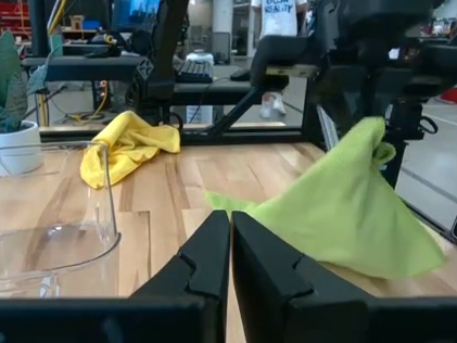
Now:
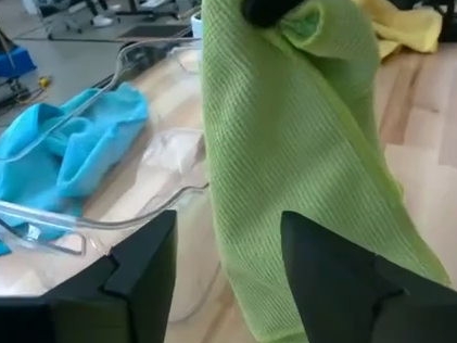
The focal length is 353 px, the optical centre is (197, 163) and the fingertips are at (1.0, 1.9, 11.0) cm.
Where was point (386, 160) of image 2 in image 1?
[184, 219]
